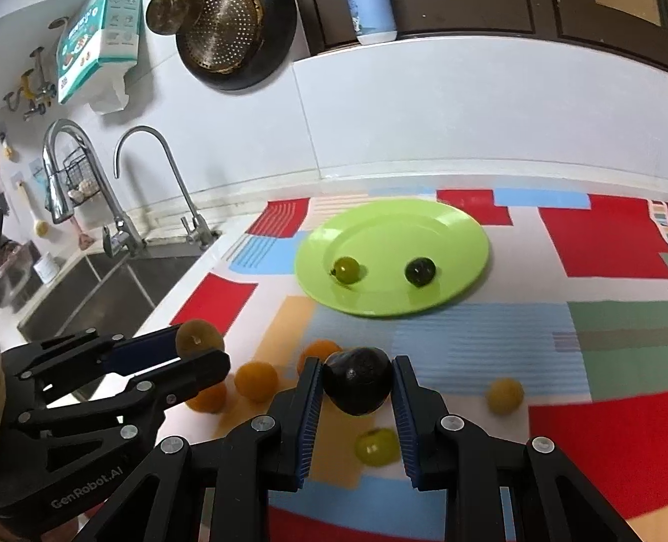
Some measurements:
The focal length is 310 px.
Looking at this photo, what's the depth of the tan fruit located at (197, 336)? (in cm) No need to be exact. I'd estimate 15 cm.
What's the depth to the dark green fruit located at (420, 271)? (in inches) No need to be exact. Maybe 11 in.
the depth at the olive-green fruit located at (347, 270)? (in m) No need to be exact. 0.31 m.
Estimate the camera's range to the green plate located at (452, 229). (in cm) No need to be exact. It's about 35 cm away.
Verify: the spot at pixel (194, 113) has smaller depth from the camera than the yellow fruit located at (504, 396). No
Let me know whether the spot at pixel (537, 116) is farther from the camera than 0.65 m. No
